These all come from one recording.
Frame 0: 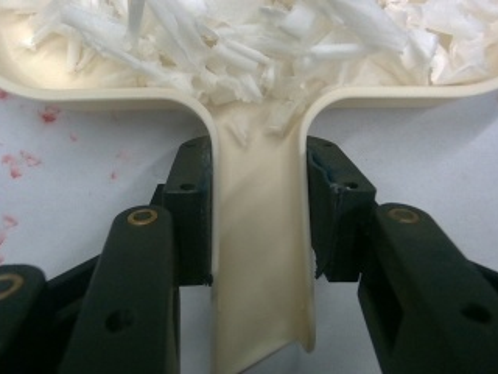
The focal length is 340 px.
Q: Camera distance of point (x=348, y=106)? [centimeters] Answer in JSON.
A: {"result_cm": 10.2}
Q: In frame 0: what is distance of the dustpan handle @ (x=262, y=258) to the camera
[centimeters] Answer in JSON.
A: {"result_cm": 9.4}
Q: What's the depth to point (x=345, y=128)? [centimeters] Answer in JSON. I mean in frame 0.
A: {"result_cm": 11.0}
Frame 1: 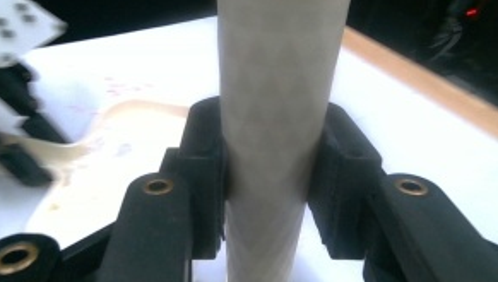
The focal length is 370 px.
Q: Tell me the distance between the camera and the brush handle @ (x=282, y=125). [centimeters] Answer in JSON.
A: {"result_cm": 7.8}
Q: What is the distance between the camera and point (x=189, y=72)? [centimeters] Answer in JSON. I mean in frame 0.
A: {"result_cm": 9.5}
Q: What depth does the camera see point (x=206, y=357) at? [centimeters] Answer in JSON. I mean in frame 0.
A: {"result_cm": 10.5}
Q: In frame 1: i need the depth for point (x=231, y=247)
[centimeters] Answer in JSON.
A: {"result_cm": 11.2}
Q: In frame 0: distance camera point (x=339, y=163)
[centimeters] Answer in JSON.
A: {"result_cm": 8.2}
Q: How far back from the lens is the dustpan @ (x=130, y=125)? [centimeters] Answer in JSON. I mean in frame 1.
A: {"result_cm": 33.8}
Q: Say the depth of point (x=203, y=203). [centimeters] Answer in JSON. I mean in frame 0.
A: {"result_cm": 6.7}
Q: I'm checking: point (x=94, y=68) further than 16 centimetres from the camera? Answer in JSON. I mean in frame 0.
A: {"result": false}
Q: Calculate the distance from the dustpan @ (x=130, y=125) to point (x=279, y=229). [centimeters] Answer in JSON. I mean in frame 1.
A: {"result_cm": 26.9}
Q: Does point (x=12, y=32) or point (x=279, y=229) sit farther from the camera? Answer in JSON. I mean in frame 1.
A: {"result": "point (x=12, y=32)"}
